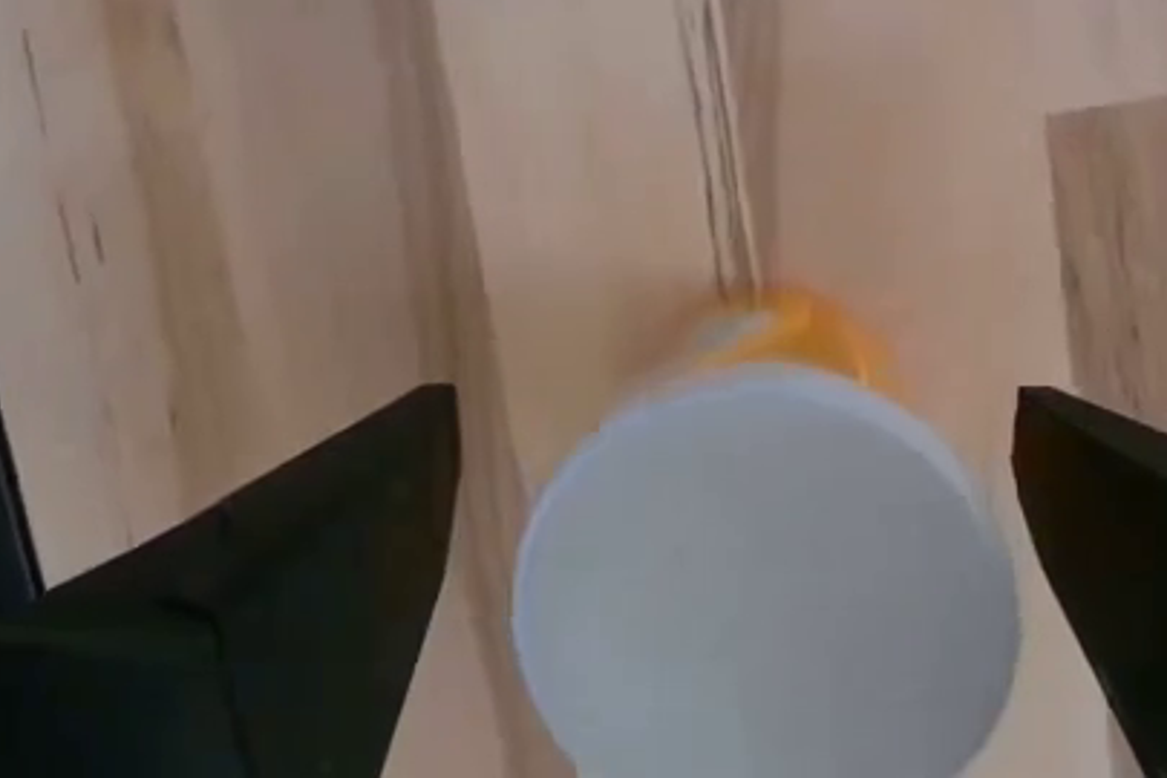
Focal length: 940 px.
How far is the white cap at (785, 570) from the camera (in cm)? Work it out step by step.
Physical span ≈ 4.0 cm
Endpoints: (520, 570), (1009, 570)
Apparent span = 1009 − 520 = 489 px
Distance = focal length × physical span / apparent span = 940 × 4.0 / 489 = 7.7 cm
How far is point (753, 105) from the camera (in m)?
0.139
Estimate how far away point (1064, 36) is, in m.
0.131
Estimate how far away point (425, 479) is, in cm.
9.3
